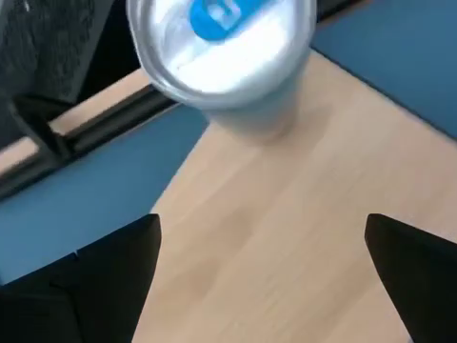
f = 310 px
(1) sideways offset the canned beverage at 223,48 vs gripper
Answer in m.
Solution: left by 0.014m
